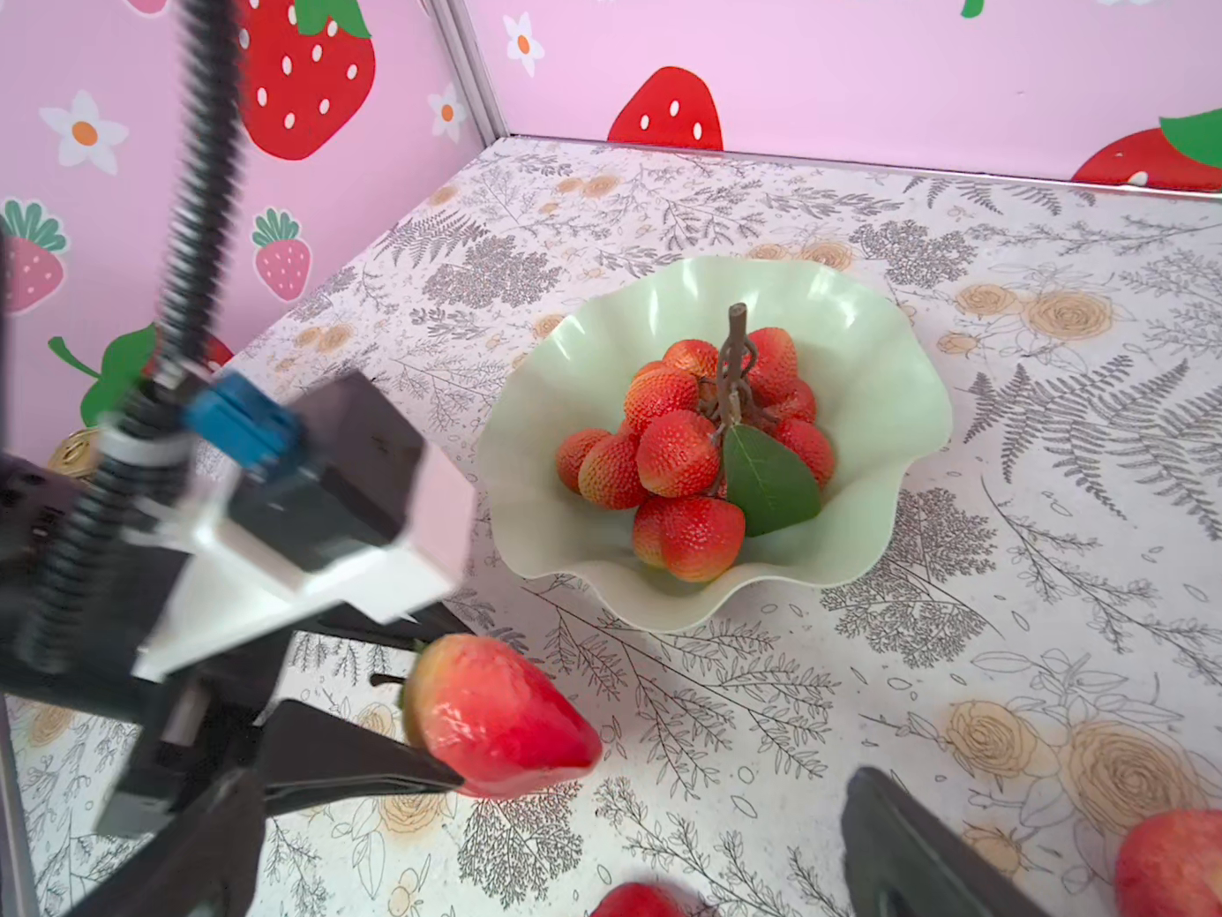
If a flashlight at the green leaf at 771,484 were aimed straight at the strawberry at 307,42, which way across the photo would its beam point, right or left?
left
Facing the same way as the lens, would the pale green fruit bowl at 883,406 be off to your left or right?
right
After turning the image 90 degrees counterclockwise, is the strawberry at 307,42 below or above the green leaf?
below
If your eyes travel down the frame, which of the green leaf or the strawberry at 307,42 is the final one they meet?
the green leaf
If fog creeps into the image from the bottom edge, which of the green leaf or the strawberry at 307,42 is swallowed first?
the green leaf
